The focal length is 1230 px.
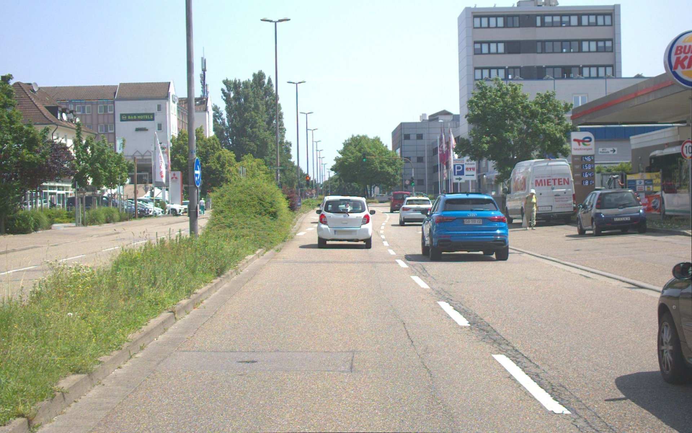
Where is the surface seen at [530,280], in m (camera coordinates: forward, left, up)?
(22.96, -3.47, -1.27)

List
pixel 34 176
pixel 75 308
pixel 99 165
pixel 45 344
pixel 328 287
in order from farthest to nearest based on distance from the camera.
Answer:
pixel 99 165 > pixel 34 176 > pixel 328 287 > pixel 75 308 > pixel 45 344

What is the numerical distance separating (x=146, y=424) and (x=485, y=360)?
175 inches

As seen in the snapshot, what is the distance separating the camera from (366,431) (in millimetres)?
8173

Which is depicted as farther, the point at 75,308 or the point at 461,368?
the point at 75,308

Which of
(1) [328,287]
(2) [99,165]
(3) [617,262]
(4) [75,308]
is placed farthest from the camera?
(2) [99,165]

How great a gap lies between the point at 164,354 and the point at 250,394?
2682 millimetres

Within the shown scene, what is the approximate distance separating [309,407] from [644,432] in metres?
2.39

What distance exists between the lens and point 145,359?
11.5m

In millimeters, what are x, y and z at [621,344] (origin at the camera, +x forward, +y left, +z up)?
(13007, -2921, -1384)

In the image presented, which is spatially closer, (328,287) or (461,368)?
(461,368)

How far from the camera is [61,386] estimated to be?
892cm

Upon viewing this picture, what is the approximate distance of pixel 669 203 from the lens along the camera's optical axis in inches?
1807

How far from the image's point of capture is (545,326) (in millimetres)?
14905

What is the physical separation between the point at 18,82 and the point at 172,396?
160 feet

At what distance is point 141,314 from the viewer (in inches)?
524

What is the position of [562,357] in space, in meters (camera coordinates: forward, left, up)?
(12.09, -2.14, -1.41)

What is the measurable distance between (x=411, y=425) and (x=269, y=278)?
15.1 metres

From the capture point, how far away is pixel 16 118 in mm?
54285

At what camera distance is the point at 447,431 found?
8268 millimetres

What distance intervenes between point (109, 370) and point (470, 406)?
2.97 meters

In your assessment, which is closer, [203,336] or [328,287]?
[203,336]

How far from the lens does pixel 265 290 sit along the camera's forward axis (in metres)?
20.5
